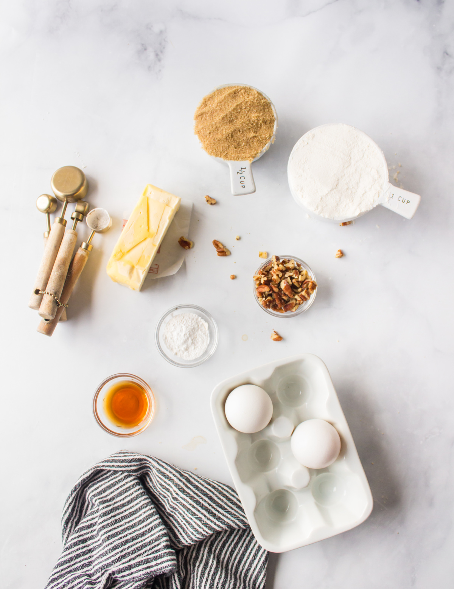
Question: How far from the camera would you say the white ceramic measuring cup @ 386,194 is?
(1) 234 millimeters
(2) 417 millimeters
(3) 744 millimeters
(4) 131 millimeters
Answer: 2

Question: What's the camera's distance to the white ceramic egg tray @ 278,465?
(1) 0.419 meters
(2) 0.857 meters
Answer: 1

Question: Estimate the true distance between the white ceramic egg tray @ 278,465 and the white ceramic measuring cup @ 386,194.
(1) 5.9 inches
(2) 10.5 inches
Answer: 2

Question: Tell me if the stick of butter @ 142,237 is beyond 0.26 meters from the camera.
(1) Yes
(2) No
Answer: 1

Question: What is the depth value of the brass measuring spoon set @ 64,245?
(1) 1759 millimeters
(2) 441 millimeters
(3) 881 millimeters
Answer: 2

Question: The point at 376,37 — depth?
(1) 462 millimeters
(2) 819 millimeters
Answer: 1

